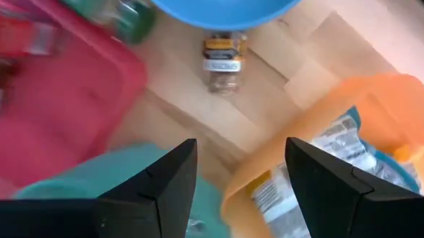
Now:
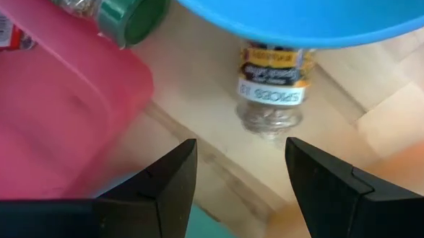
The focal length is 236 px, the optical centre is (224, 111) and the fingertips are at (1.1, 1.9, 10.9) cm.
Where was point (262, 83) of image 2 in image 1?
[215, 59]
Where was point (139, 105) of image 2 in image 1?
[137, 91]
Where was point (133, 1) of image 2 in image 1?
[136, 18]
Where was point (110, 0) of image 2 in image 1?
[122, 18]
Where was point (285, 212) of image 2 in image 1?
[245, 159]
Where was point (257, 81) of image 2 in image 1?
[212, 58]
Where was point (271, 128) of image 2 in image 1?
[225, 87]
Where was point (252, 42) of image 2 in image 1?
[207, 36]
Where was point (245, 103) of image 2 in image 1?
[208, 74]
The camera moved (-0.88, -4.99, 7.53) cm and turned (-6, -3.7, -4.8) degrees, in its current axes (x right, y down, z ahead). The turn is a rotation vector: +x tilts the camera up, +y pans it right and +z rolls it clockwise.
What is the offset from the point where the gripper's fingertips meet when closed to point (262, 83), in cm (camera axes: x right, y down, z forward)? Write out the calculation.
Match in image 1: (215, 59)
Lens distortion: small
With the camera's turn undone = (215, 59) rotated by (6, 3.7, 4.8) degrees = (236, 32)
Shift in y = 32 - 83 = -51 px
Pixels from centre = 32 - 111 = -79 px
Depth = (focal length * move down - pixels from centre * move ahead) / shift = (236 * (-4.99) - (-79) * 7.53) / (-51) = (-1177.64 - (-594.87)) / (-51) = -582.77 / (-51) = 11.4 cm
Right of the camera = (x - centre x) * depth / focal length = (262 - 224) * 11.4 / 236 = 1.8 cm
Down from the camera = (y - centre y) * depth / focal length = (83 - 111) * 11.4 / 236 = -1.4 cm
Offset = (right, down, depth) - fingertips = (1.8, -1.4, 11.4) - (1.1, 1.9, 10.9) = (0.7, -3.3, 0.5) cm
Between the fingers? no
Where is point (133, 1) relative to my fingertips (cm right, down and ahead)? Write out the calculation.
Match in image 1: (136, 18)
Lens distortion: small
With the camera's turn undone = (136, 18) rotated by (6, 3.7, 4.8) degrees = (158, -16)
Shift in x = 158 - 133 = 25 px
Pixels from centre = 158 - 224 = -66 px
Depth = (focal length * move right - pixels from centre * move ahead) / shift = (236 * (-0.88) - (-66) * 7.53) / 25 = (-207.68 - (-496.98)) / 25 = 289.3 / 25 = 11.6 cm
Right of the camera = (x - centre x) * depth / focal length = (133 - 224) * 11.6 / 236 = -4.5 cm
Down from the camera = (y - centre y) * depth / focal length = (1 - 111) * 11.6 / 236 = -5.4 cm
Offset = (right, down, depth) - fingertips = (-4.5, -5.4, 11.6) - (1.1, 1.9, 10.9) = (-5.6, -7.3, 0.7) cm
Between the fingers? no
